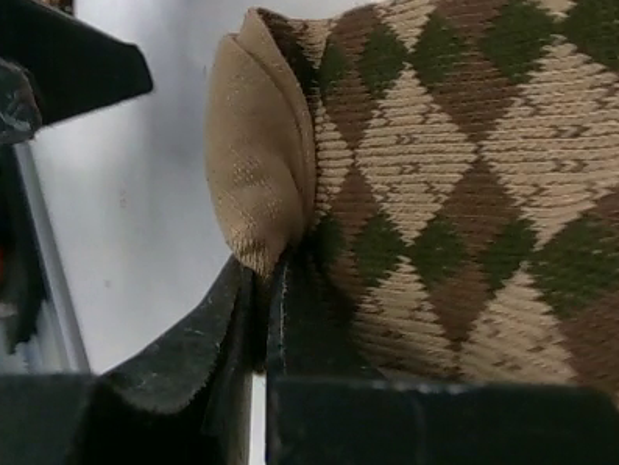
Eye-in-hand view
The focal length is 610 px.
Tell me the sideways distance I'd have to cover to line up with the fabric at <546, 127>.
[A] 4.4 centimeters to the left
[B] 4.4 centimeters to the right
B
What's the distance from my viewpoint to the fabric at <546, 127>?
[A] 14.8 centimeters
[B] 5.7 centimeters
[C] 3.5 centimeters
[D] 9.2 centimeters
D
